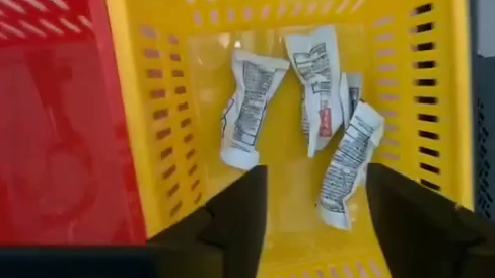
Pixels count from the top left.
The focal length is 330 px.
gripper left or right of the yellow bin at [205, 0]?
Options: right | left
right
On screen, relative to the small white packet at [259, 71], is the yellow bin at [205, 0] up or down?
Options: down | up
up
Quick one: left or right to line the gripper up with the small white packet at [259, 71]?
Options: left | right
left
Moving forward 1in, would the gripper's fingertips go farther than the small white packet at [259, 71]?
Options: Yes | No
No
